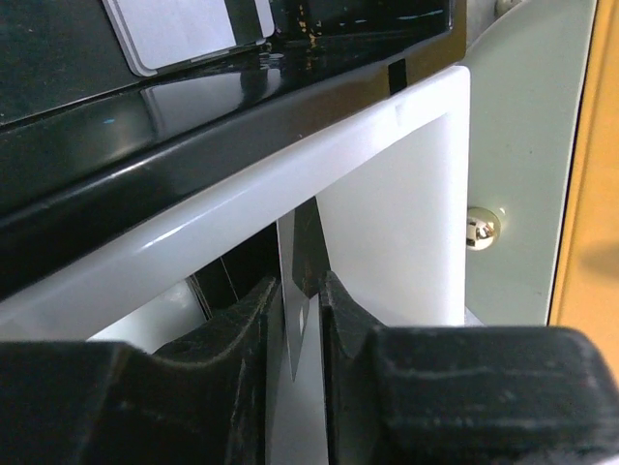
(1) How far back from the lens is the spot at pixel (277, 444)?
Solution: That's 135 mm.
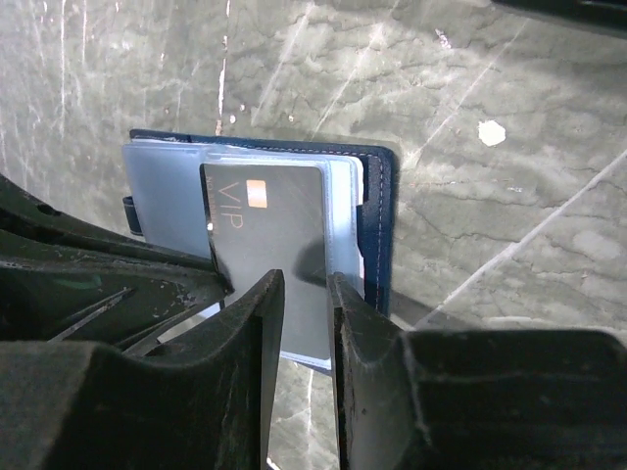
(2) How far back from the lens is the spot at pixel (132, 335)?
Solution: That's 166 mm.
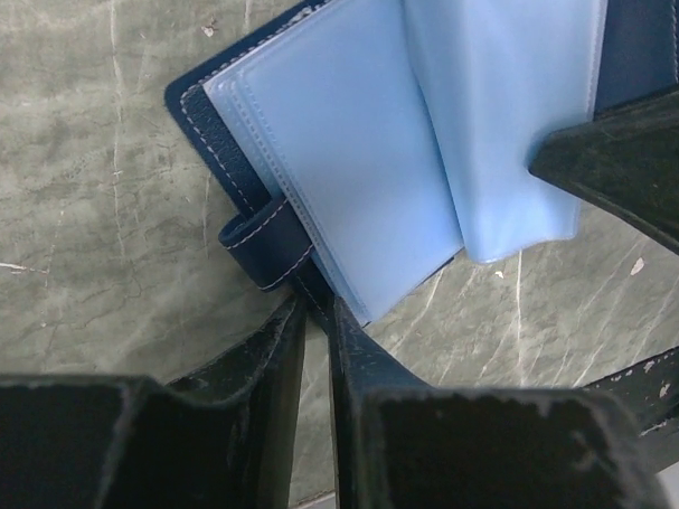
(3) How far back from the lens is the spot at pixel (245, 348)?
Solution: That's 95 mm.
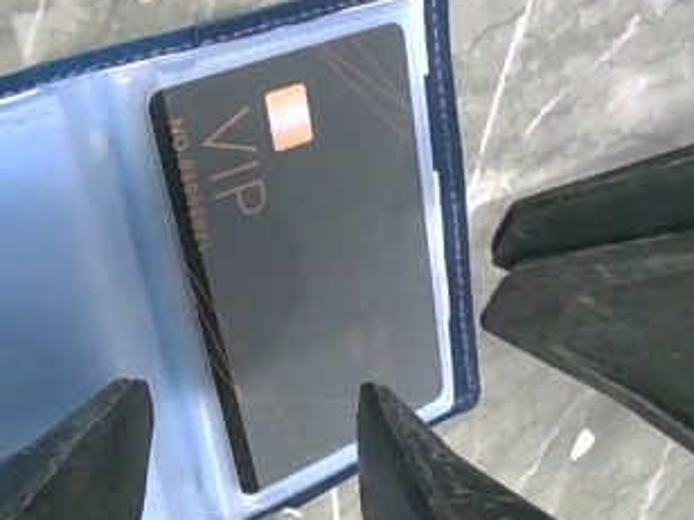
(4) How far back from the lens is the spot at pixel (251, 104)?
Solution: That's 156 mm.
